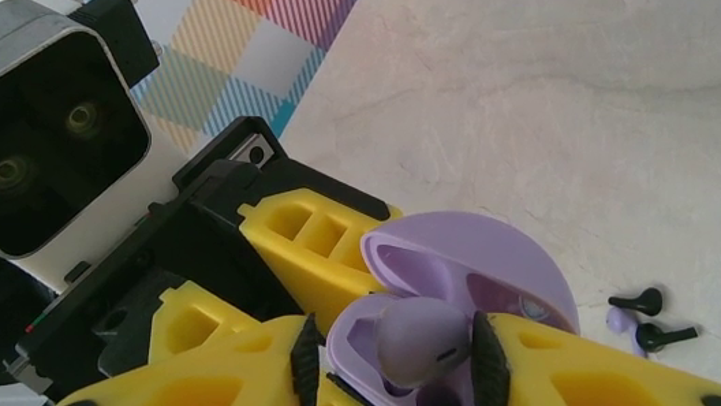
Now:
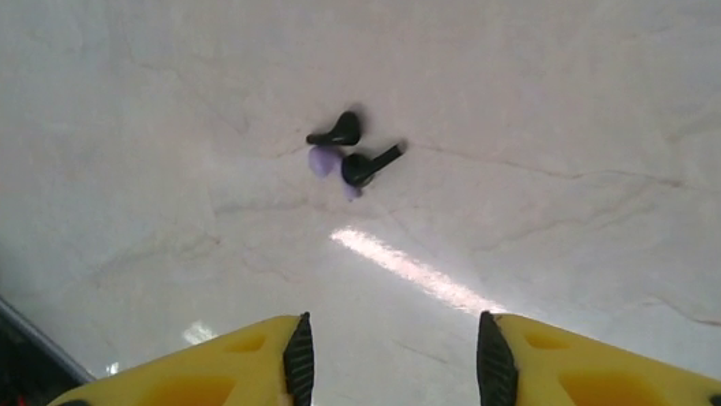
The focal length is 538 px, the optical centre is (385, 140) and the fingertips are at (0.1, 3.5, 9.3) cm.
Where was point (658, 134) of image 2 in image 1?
out of view
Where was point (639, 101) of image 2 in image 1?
out of view
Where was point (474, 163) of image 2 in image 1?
out of view
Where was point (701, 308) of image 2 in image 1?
out of view
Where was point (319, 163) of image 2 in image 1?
[618, 321]
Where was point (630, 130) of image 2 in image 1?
out of view
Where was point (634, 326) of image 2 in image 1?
out of view
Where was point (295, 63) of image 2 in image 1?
[613, 239]
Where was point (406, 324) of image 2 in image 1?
out of view
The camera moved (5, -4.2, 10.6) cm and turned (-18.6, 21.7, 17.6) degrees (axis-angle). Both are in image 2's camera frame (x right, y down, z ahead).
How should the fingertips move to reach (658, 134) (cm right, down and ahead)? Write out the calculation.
Match in image 1: out of view, so can't triangulate
Depth by eye ~ 20.1 cm
Right of the camera = (x - centre x) * depth / focal length = (658 - 385) * 20.1 / 538 = 10.2 cm
Down from the camera = (y - centre y) * depth / focal length = (134 - 140) * 20.1 / 538 = -0.2 cm
Offset = (right, down, depth) - fingertips = (10.2, -0.2, 20.1) - (0.1, 3.5, 9.3) = (10.1, -3.7, 10.8) cm
If I closed now, would that point be between the fingertips? no
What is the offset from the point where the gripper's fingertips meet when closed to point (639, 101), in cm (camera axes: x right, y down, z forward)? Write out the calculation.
Match in image 1: out of view, so can't triangulate
Depth by eye ~ 20.3 cm
Right of the camera = (x - centre x) * depth / focal length = (639 - 385) * 20.3 / 538 = 9.6 cm
Down from the camera = (y - centre y) * depth / focal length = (101 - 140) * 20.3 / 538 = -1.5 cm
Offset = (right, down, depth) - fingertips = (9.6, -1.5, 20.3) - (0.1, 3.5, 9.3) = (9.5, -5.0, 11.0) cm
If I closed now, would that point be between the fingertips? no
